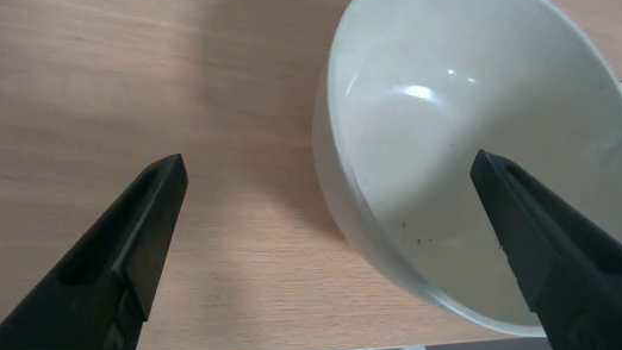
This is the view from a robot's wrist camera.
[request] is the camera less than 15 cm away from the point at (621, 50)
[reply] Nope
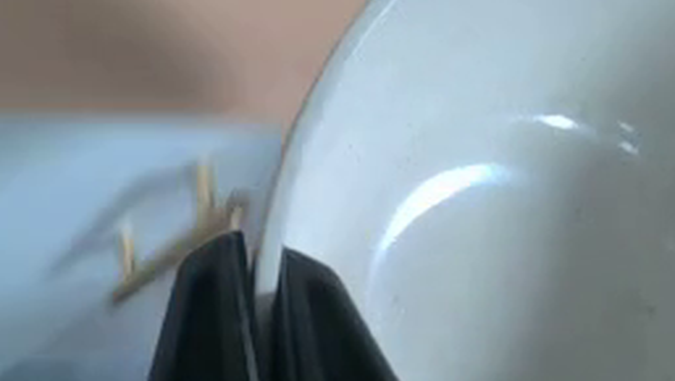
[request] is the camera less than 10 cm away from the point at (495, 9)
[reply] Nope
